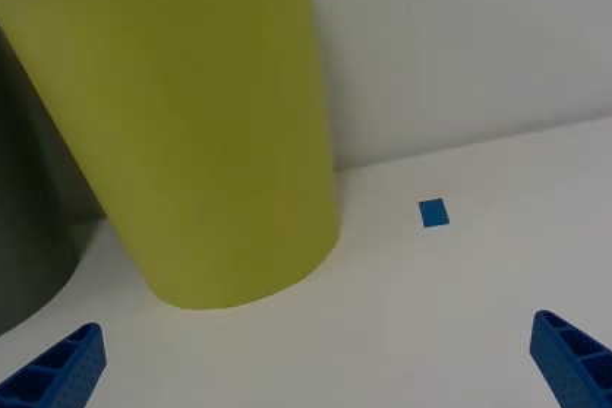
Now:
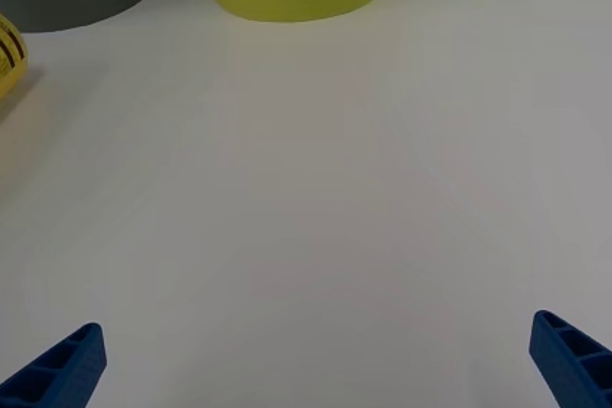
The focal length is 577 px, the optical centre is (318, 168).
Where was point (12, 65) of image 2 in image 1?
out of view
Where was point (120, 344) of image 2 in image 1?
out of view
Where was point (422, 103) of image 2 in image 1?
out of view
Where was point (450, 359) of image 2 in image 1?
out of view
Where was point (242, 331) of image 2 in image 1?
out of view
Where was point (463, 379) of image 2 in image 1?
out of view
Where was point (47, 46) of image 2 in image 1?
out of view
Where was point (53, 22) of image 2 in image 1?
out of view
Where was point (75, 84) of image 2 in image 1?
out of view
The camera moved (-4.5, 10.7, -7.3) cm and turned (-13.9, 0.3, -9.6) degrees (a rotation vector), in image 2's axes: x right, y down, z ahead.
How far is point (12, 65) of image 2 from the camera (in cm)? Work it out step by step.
In image 1: out of view, so can't triangulate
Depth by eye ~ 39.1 cm
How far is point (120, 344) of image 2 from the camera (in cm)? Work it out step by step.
In image 1: out of view, so can't triangulate
Depth by eye ~ 24.1 cm
